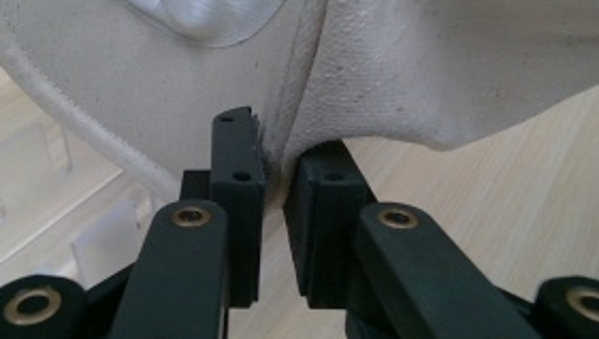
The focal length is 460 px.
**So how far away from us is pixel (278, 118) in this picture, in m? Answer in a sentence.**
From the viewpoint of this photo, pixel (278, 118) is 0.095 m away.

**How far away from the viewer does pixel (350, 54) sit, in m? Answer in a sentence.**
Seen from the camera, pixel (350, 54) lies at a depth of 0.085 m.

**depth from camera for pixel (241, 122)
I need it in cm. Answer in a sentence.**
The depth of pixel (241, 122) is 11.1 cm.

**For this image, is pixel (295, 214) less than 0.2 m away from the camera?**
yes

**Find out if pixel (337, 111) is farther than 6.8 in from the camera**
no

